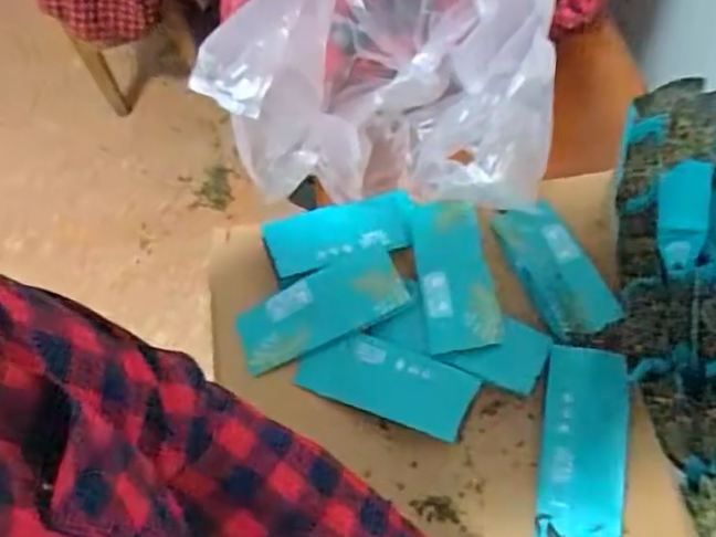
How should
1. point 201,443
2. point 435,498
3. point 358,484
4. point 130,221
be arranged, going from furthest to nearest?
point 130,221 → point 435,498 → point 358,484 → point 201,443

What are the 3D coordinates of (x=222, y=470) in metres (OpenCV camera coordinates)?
(-0.071, 0.106, 0.370)

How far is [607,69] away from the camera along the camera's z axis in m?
0.87

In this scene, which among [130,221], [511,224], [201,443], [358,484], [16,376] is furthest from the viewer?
[130,221]

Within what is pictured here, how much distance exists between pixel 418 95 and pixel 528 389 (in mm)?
439

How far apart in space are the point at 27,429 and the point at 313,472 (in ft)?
0.60

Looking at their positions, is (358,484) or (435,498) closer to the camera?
(358,484)

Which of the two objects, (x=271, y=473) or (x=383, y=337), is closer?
(x=271, y=473)

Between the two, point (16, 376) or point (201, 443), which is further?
point (201, 443)

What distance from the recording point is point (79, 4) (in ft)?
4.03

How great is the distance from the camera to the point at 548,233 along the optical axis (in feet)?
1.86

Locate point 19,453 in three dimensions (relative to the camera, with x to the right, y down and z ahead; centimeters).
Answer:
(-11.5, 6.3, 23.9)

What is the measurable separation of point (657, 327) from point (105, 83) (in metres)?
1.41

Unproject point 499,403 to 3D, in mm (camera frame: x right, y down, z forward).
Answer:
(105, 100, 518)

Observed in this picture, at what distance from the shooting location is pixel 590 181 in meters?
0.62

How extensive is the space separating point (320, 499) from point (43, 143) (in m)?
1.34

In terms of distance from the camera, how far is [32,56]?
162.7 centimetres

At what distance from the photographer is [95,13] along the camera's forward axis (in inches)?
48.70

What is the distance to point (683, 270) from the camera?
0.43 metres

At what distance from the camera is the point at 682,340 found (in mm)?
406

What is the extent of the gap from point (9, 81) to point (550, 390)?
156.6 cm

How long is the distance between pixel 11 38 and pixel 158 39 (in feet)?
1.33

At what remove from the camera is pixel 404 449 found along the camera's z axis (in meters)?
0.51
